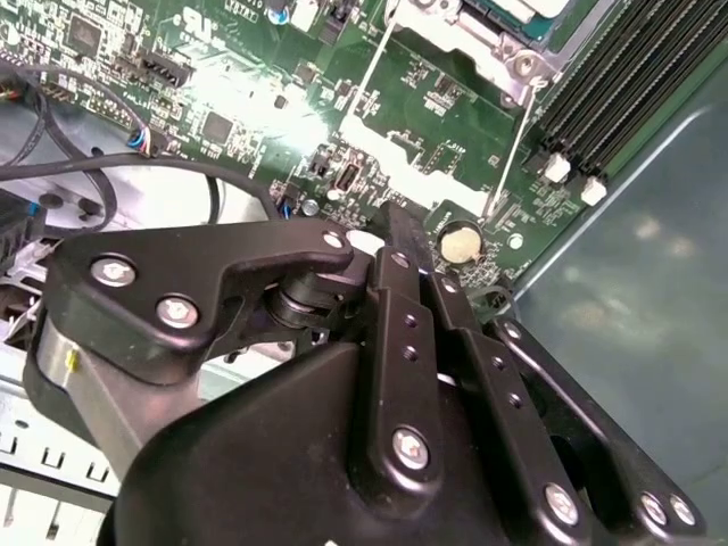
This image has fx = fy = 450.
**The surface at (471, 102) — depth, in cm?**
18.8 centimeters.

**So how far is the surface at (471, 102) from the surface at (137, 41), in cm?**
The distance is about 13.7 centimeters.

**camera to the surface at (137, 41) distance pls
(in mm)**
Around 177 millimeters.

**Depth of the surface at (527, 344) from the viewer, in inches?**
Depth: 4.9 inches.

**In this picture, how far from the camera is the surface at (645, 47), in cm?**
Around 17.3 centimeters.

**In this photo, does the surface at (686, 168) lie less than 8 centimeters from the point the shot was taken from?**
no

